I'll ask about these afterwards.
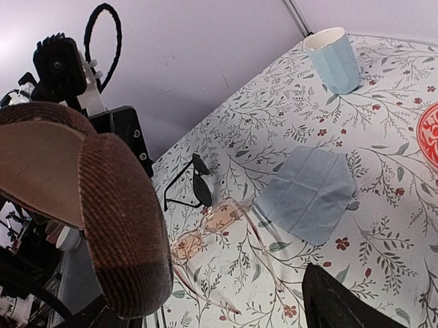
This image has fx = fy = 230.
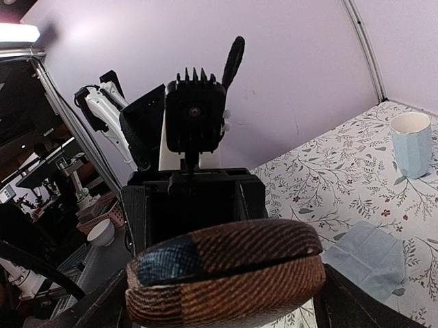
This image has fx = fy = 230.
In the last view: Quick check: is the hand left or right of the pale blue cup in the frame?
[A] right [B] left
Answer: B
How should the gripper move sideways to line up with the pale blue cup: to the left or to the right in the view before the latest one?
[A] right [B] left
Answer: A
